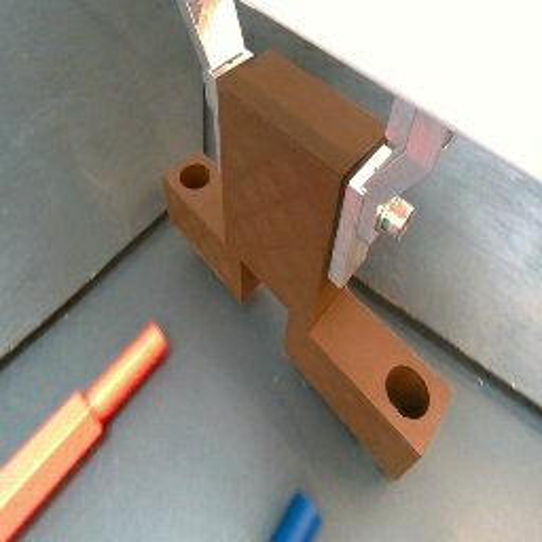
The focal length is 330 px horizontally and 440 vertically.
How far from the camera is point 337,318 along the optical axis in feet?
0.565

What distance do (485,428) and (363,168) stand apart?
0.140 m

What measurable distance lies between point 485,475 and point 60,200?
27.1cm

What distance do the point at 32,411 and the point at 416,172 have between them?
8.22 inches

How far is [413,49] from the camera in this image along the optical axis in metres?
0.066

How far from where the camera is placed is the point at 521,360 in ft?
0.583

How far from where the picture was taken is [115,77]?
0.233 meters

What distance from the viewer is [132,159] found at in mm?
240

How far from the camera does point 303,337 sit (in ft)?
0.562

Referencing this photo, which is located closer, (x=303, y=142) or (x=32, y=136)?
(x=303, y=142)

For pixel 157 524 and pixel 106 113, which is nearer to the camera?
pixel 157 524

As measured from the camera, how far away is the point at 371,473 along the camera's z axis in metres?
0.167

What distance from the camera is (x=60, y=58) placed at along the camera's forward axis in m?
0.207

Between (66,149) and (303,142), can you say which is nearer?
(303,142)

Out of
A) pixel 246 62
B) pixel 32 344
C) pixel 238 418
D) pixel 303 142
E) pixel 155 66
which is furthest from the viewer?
pixel 155 66

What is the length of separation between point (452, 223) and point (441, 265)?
0.020 meters

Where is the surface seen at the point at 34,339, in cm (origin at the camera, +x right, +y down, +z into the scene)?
(-14.3, 3.1, 20.5)

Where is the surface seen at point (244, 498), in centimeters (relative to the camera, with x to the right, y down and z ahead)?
(-1.0, 8.2, 16.1)

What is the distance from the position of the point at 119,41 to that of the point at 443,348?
0.877ft

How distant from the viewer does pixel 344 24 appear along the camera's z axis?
0.074 meters

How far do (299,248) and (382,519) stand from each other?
0.344ft

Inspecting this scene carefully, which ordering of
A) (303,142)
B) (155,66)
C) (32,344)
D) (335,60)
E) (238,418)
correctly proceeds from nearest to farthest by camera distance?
(303,142) → (238,418) → (32,344) → (335,60) → (155,66)

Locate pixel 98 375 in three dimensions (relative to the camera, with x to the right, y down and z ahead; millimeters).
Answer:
(-97, 45, 193)
